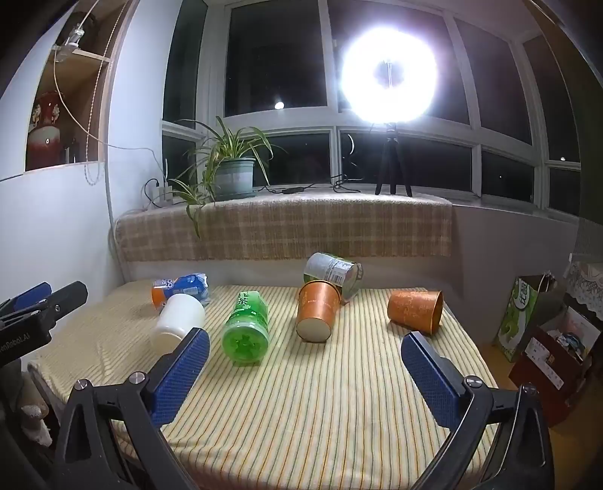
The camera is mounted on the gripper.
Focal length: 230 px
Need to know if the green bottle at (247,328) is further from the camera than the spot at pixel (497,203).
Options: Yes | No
No
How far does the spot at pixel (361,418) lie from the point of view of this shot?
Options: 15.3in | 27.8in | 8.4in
8.4in
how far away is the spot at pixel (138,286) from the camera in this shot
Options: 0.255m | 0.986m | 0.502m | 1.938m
0.502m
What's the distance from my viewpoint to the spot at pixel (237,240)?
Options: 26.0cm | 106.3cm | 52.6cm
52.6cm
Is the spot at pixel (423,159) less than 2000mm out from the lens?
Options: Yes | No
Yes
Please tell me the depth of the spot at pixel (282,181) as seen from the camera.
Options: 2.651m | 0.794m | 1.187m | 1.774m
1.187m
